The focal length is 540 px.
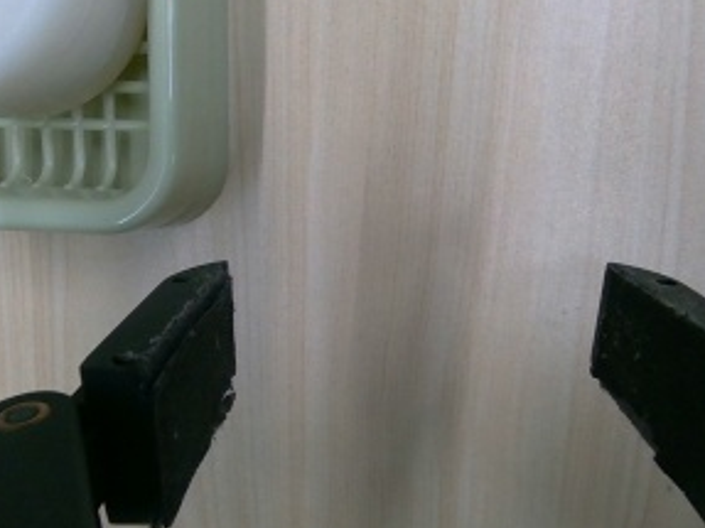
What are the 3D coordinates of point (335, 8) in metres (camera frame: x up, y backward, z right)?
(0.071, -0.148, -0.005)

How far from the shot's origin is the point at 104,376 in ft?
0.218

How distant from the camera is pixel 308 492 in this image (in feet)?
0.573

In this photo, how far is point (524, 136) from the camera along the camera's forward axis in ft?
0.492

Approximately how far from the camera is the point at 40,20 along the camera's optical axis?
0.104 meters

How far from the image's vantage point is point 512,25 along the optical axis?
0.145 metres

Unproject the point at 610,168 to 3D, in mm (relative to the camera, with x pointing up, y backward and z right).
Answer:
(27, -150, 74)

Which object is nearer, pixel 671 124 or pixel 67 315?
pixel 671 124

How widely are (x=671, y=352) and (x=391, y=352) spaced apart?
0.094 meters

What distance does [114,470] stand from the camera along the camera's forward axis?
7.0 centimetres

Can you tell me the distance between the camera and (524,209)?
154 mm

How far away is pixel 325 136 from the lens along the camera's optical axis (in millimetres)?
154

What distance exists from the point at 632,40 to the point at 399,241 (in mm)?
85

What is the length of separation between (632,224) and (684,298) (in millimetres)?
78

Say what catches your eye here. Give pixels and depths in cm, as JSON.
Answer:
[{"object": "dish", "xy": [180, 153], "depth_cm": 12.7}]

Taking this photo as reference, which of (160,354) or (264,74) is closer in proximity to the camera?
(160,354)

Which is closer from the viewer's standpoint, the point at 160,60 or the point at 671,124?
the point at 160,60

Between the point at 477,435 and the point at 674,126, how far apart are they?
108 millimetres
